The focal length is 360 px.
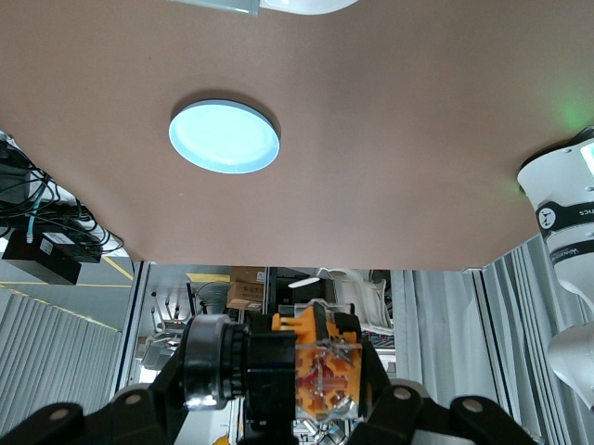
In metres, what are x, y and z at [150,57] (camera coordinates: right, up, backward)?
(-0.202, 0.227, -0.486)

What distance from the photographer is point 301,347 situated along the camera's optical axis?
0.411ft

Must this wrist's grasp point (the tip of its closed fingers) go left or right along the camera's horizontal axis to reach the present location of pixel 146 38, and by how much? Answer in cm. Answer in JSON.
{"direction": "left", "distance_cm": 18.7}

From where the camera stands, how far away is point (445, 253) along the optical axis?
113.0cm

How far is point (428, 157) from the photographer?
2.214 feet

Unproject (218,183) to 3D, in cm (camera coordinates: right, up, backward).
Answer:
(-17.4, 8.9, -77.8)

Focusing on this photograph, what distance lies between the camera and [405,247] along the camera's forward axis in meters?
1.087

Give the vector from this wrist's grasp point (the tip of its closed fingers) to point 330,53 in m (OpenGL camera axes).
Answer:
(0.053, 0.286, -0.310)

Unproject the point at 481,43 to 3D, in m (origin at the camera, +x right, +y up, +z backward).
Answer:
(0.232, 0.231, -0.454)

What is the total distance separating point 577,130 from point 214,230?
827 millimetres

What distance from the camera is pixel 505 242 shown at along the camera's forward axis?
104.5 centimetres

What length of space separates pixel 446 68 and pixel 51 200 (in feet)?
2.883

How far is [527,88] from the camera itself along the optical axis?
0.518 m

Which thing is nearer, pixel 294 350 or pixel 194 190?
pixel 294 350

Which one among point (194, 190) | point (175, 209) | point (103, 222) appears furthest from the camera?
point (103, 222)

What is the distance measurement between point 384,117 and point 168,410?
0.549 metres

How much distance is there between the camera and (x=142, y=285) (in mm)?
1247

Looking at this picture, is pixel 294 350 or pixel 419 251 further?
pixel 419 251

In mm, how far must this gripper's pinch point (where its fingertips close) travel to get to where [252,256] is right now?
1034

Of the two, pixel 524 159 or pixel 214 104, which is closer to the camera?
pixel 214 104

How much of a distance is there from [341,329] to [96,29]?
0.505m

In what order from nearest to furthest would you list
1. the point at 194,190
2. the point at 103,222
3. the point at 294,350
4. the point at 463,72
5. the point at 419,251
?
the point at 294,350
the point at 463,72
the point at 194,190
the point at 103,222
the point at 419,251

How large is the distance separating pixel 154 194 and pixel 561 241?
32.26 inches

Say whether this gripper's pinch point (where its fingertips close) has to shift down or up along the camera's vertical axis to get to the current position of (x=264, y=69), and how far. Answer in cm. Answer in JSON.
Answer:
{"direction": "up", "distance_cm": 27.6}

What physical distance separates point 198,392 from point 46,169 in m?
0.803

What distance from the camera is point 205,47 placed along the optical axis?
18.53 inches

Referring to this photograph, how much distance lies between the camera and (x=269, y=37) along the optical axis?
0.455 m
